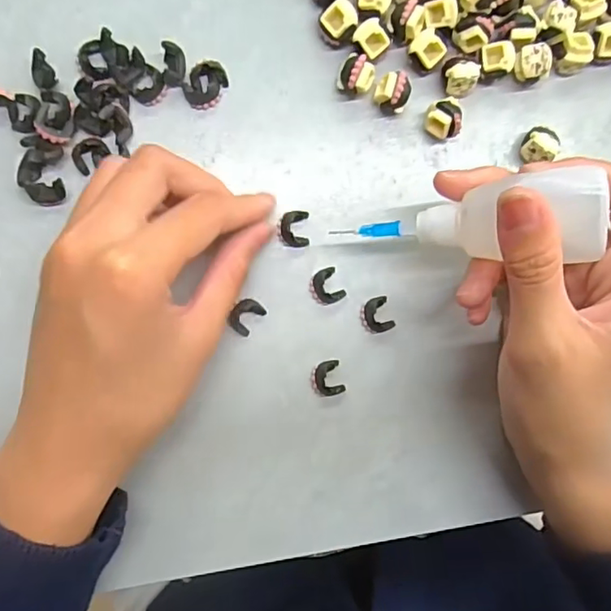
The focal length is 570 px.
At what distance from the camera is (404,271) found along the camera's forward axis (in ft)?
0.86

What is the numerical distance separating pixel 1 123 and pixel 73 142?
3.3 cm

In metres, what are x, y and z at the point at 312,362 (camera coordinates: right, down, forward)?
(0.003, 0.026, 0.262)

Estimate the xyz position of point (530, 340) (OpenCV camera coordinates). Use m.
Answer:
(0.080, 0.013, 0.203)

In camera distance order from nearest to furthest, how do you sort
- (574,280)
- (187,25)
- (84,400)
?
(84,400), (574,280), (187,25)

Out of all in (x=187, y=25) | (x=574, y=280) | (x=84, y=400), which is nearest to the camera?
(x=84, y=400)

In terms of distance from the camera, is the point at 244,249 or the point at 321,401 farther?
the point at 321,401

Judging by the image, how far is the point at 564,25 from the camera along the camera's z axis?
0.25 metres

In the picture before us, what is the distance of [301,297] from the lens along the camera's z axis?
26.1cm

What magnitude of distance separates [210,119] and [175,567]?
204mm

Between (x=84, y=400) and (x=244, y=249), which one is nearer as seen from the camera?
(x=84, y=400)

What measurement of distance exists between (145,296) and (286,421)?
0.10 meters

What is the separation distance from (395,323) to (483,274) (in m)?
0.05

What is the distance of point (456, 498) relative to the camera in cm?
26.9

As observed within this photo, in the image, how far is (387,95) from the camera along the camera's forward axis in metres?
0.25

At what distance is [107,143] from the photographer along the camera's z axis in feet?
0.82

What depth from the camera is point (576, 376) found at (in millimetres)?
202

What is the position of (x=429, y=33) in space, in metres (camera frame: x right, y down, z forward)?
(0.054, -0.117, 0.246)

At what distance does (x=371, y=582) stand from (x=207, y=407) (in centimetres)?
12.7

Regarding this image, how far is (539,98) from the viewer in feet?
0.88

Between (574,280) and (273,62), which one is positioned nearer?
(574,280)

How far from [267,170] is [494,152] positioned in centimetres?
10.5

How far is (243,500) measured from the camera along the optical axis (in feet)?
0.86
